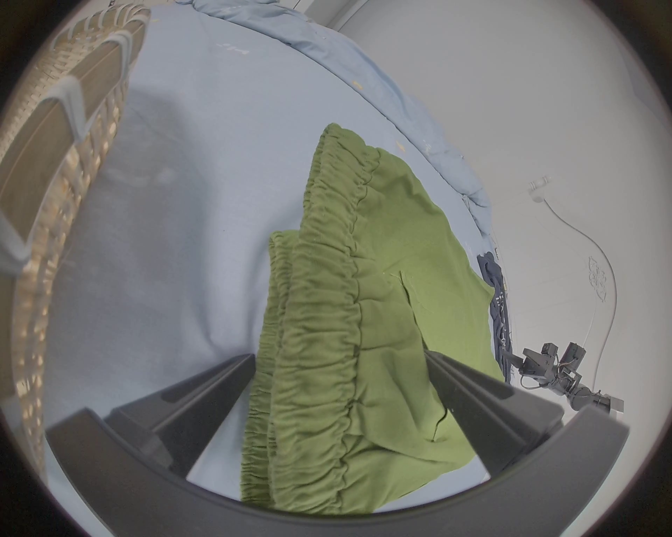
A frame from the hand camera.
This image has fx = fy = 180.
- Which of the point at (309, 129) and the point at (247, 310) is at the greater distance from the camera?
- the point at (309, 129)
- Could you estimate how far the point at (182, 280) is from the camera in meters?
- 0.065 m
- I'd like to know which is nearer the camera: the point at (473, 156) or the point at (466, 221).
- the point at (466, 221)
